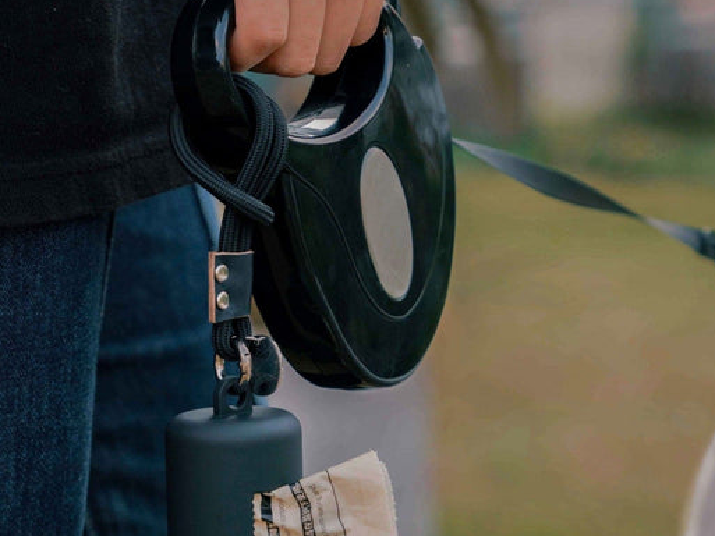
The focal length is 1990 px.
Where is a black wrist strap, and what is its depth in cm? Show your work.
Pixel: (239, 199)
Edges: (227, 358), (247, 80)
Apparent span = sqrt((247 - 227)**2 + (358 - 80)**2) = 279 px
True span ~ 9.4 cm
Depth = focal length * true span / apparent span = 1990 * 9.4 / 279 = 67.0 cm
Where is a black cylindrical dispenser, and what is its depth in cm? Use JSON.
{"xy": [226, 525], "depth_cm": 67.0}
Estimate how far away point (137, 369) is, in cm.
84.5
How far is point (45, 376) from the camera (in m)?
0.721
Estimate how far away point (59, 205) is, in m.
0.708
